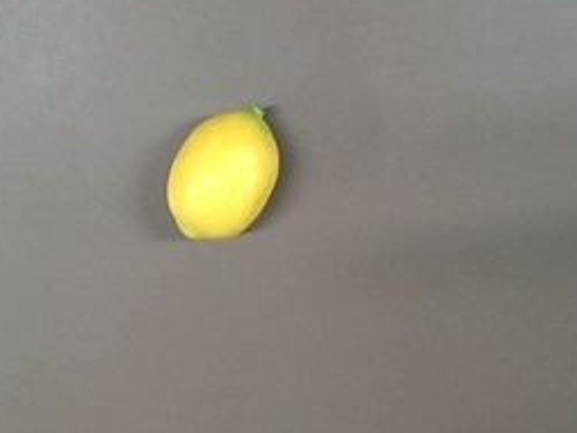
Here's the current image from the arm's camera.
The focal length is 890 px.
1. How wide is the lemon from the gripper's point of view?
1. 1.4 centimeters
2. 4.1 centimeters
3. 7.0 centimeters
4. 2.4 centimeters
3. 7.0 centimeters
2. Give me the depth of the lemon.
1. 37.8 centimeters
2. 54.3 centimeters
2. 54.3 centimeters
